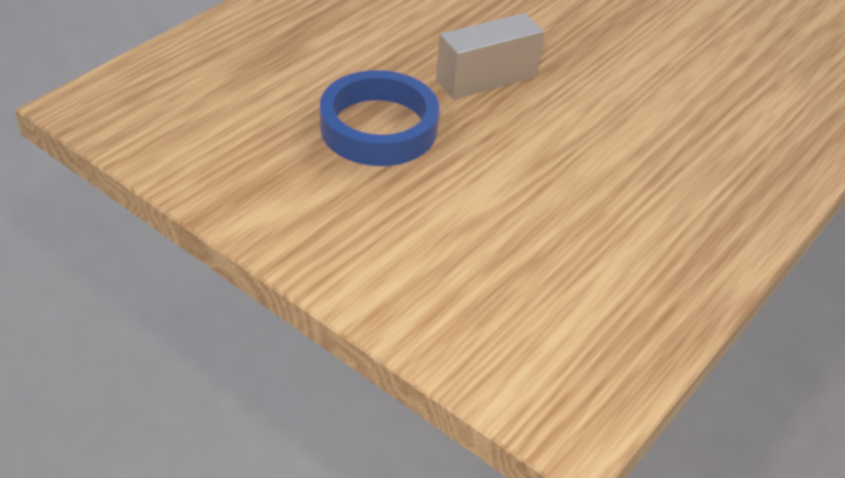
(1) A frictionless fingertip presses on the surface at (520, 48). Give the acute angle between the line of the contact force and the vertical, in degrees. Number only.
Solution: 90
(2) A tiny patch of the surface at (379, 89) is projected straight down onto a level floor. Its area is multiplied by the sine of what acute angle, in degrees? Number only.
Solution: 0
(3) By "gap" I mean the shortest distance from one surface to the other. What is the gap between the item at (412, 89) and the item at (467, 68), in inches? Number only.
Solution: 1.1
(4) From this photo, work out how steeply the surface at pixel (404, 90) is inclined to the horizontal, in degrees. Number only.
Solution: 90
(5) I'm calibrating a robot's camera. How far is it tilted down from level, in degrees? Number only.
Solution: 44
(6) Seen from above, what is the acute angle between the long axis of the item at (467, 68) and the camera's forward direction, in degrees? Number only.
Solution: 59
